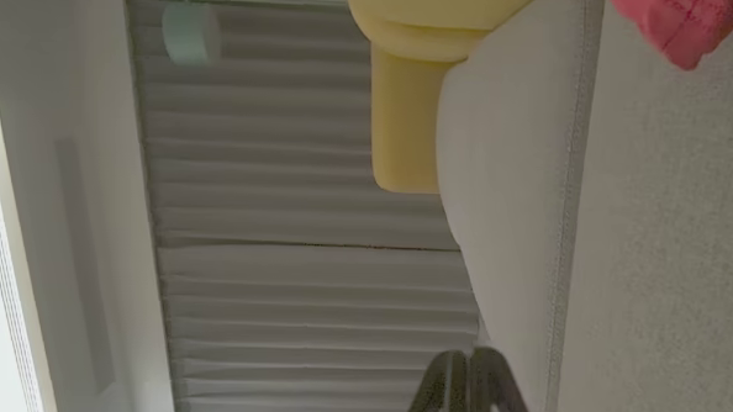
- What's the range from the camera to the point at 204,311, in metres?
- 4.142 m.
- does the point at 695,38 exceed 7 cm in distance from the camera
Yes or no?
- Yes.
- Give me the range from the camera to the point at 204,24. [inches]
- 136.8 in.
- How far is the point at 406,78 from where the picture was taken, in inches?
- 114.8 in.
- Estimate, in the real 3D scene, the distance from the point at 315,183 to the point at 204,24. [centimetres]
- 105.9 cm.
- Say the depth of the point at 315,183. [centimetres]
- 400.1 cm.
